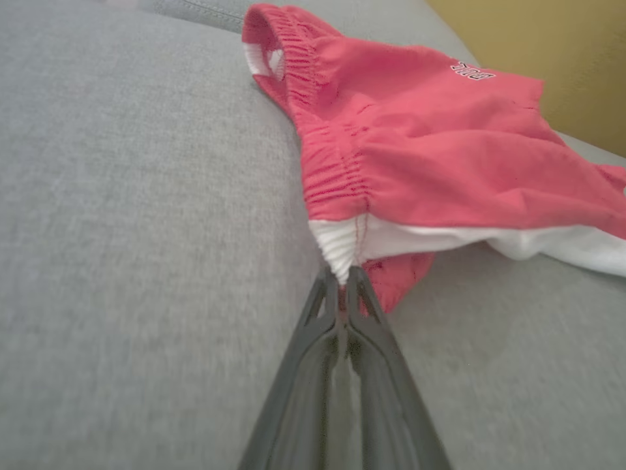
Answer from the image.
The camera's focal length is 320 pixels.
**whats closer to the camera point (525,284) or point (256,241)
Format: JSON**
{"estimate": "point (256,241)"}

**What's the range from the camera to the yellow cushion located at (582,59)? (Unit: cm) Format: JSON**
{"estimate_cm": 44.5}

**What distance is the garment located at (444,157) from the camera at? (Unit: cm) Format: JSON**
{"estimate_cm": 12.7}

